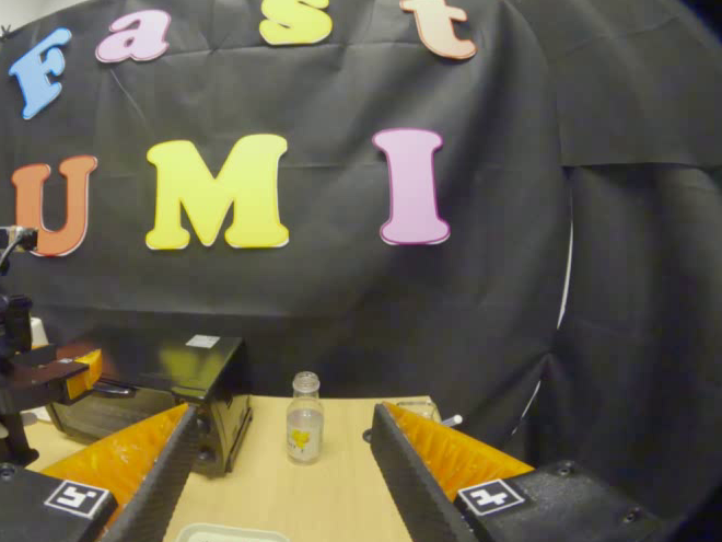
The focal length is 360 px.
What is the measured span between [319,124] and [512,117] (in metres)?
0.53

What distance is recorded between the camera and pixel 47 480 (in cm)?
4.6

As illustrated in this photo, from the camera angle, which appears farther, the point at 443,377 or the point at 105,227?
the point at 443,377

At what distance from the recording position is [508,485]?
0.244 feet

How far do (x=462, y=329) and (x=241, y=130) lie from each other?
0.78m

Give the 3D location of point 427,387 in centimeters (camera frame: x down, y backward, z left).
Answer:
(34.2, -87.3, -18.9)

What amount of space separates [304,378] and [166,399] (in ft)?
0.66

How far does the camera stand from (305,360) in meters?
0.82

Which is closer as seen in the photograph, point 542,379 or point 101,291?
point 101,291

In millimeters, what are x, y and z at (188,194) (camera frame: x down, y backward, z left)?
(-210, -730, 396)

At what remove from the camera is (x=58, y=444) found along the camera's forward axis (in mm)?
361

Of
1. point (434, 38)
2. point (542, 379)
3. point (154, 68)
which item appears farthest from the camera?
point (542, 379)

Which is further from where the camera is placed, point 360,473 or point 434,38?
point 434,38

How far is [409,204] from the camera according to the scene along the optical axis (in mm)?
804

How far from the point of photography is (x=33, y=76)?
0.53 m

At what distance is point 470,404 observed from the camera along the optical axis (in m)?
0.90

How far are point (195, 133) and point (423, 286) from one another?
69.6 cm

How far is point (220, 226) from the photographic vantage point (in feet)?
2.47

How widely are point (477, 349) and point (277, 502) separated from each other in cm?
65.7

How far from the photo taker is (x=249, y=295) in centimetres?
78.1

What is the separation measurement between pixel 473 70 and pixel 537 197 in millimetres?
426

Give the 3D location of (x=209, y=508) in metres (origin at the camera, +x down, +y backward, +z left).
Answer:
(0.386, -0.350, 0.187)

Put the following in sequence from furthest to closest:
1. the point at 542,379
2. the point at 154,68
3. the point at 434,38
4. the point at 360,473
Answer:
the point at 542,379 → the point at 434,38 → the point at 154,68 → the point at 360,473
